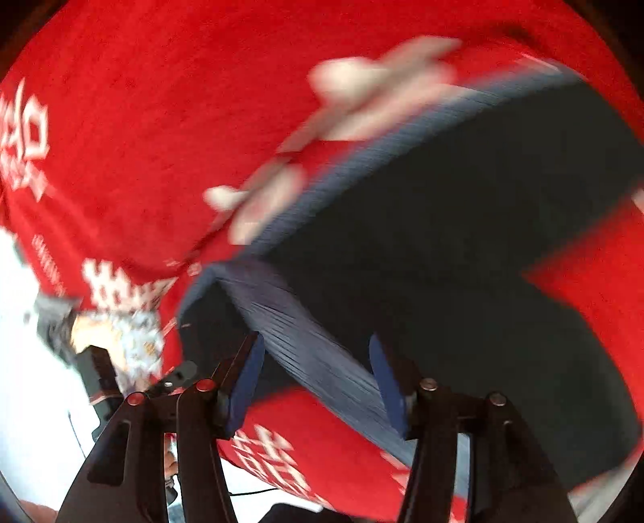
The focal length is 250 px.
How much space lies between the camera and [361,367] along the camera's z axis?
18.9 cm

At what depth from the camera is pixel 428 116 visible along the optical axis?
0.156 meters

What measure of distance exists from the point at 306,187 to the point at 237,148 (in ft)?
0.274

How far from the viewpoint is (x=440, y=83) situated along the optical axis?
0.493ft

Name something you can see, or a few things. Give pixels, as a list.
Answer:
- grey speckled band [314, 353]

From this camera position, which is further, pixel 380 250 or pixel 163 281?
pixel 163 281

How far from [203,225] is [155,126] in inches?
6.58

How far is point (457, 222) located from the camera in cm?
14.5

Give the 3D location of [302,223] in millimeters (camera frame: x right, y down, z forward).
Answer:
(-13, -50, 241)

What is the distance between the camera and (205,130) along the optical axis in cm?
20.0

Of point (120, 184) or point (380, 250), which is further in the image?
point (120, 184)

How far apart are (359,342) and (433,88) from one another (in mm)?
234

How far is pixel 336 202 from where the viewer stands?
21.3 centimetres

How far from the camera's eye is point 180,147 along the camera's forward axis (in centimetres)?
21.3

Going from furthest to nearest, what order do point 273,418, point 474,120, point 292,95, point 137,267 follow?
1. point 137,267
2. point 273,418
3. point 292,95
4. point 474,120

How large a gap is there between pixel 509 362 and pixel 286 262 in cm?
21.8

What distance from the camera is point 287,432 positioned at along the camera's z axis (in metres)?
0.253

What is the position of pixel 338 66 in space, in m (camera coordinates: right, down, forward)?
(0.018, -0.169, 0.149)
